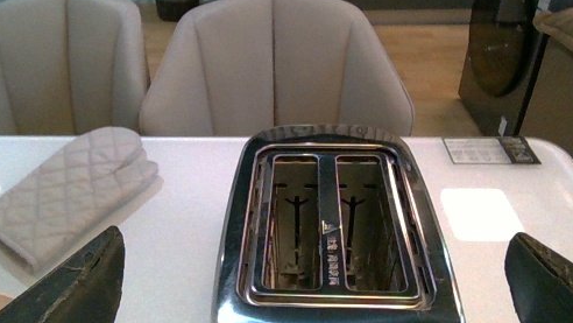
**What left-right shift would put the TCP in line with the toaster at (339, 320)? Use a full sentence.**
Taken left-right from the claw, the toaster at (339, 320) is located 2.8 centimetres right.

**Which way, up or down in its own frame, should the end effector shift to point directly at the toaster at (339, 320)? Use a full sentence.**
For pointing at the toaster at (339, 320), the required vertical shift in gripper coordinates is down.

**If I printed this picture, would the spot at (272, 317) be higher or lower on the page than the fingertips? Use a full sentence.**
The spot at (272, 317) is lower in the picture.

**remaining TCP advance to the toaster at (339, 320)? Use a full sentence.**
Along where the gripper points, the separation between its tips and the toaster at (339, 320) is 10.2 centimetres.

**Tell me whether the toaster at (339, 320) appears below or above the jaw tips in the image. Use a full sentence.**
In the image, the toaster at (339, 320) is below the jaw tips.

